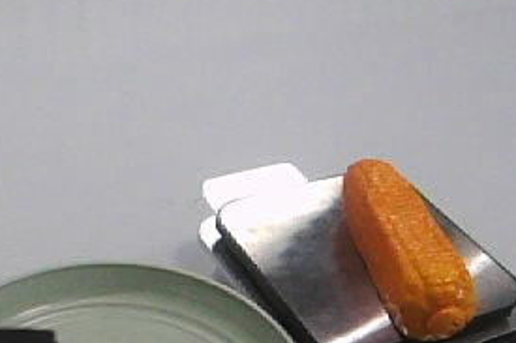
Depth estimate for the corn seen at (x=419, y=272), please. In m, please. 0.452 m
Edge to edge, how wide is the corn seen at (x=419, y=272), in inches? 1.7 in
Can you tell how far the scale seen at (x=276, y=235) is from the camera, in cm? 52.6 cm
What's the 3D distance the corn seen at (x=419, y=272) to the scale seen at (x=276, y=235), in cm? 10.1 cm
